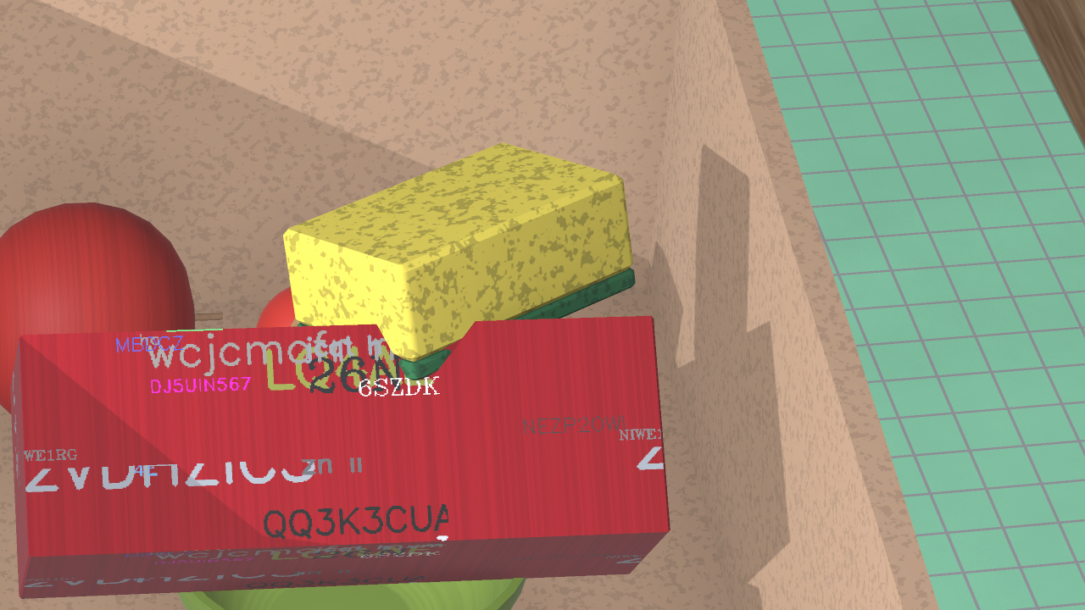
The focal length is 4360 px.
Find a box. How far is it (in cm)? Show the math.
Position in the image: (334, 457)
Endpoints: (14, 467), (663, 440)
Size in pixels = sqrt((663 - 14)^2 + (467 - 440)^2) = 650 px
True size ≈ 20.3 cm
Depth = focal length * true size / size in pixels = 4360 * 20.3 / 650 = 136.2 cm
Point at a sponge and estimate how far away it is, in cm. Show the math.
Position in the image: (464, 252)
Endpoints: (298, 326), (625, 195)
Size in pixels = sqrt((625 - 298)^2 + (326 - 195)^2) = 352 px
True size ≈ 11.3 cm
Depth = focal length * true size / size in pixels = 4360 * 11.3 / 352 = 140.0 cm
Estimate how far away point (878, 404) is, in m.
1.585
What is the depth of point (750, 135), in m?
1.432
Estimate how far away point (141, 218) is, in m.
1.516
